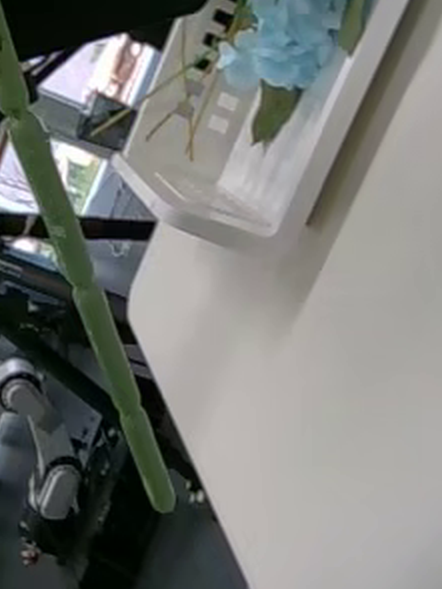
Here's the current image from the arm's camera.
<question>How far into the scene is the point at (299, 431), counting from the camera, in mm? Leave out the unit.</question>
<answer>572</answer>
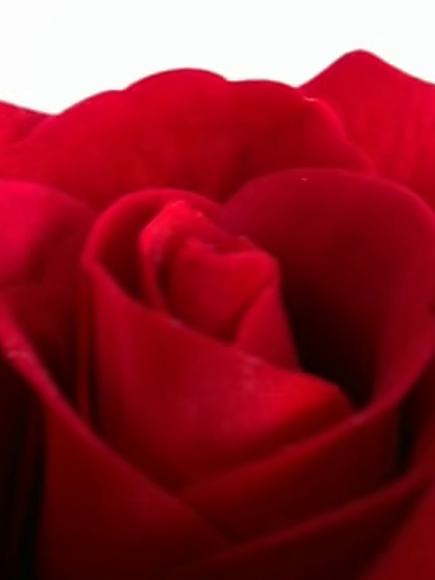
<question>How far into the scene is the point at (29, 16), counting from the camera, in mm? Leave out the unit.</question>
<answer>231</answer>
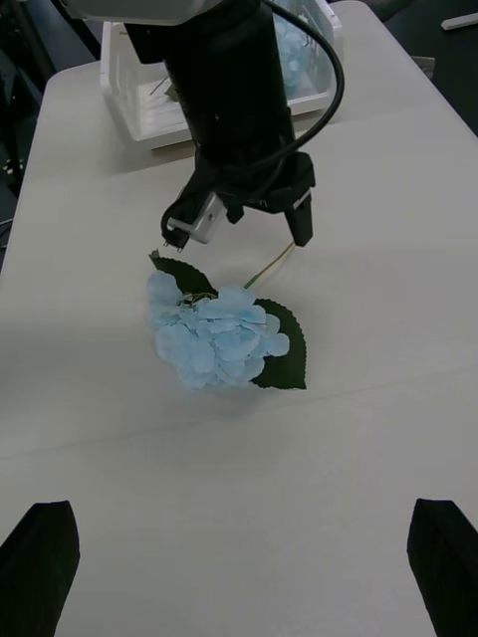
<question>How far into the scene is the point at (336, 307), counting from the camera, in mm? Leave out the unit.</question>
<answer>454</answer>
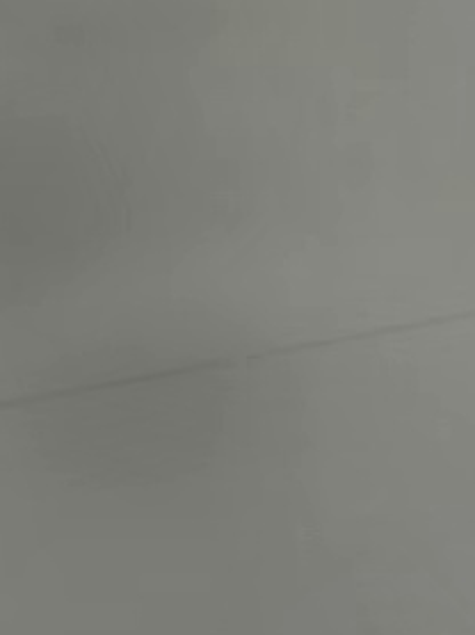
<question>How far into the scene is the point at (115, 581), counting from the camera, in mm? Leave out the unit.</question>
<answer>355</answer>
